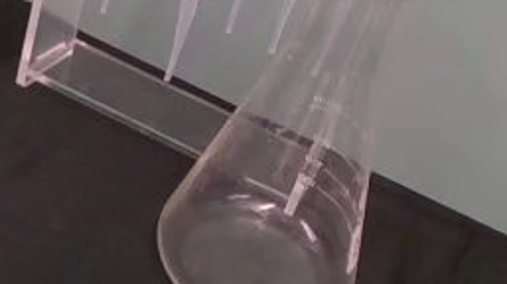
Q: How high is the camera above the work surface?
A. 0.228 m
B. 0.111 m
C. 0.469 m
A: A
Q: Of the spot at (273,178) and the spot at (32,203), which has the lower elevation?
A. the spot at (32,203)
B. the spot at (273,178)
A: A
